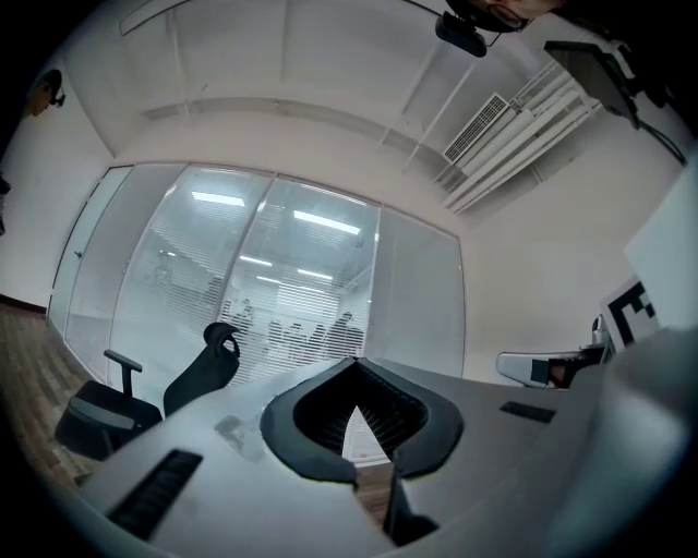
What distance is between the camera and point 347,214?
141.0cm

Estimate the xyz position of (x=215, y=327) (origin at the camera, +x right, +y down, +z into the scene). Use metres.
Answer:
(-0.662, 0.247, 0.652)

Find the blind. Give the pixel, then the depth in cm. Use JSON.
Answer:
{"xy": [287, 317], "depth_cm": 105.7}

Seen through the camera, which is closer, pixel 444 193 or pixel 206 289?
pixel 206 289

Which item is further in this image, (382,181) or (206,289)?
(382,181)

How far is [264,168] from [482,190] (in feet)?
7.56

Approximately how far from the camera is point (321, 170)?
1.45m

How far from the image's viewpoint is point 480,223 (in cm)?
180.4

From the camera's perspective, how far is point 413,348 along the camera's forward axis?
1.28 m

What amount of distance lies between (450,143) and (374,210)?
1.11 metres

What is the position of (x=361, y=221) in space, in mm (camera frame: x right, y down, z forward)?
(95, -499, 1433)

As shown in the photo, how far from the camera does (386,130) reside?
62.69 inches

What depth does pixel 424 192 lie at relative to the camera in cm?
181.9

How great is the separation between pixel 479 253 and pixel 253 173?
103.74 inches

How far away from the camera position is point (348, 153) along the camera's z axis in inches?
64.09

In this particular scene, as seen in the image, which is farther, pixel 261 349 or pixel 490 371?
pixel 490 371

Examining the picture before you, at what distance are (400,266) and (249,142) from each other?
81.41 inches

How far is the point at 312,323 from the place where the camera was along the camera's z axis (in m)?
1.10
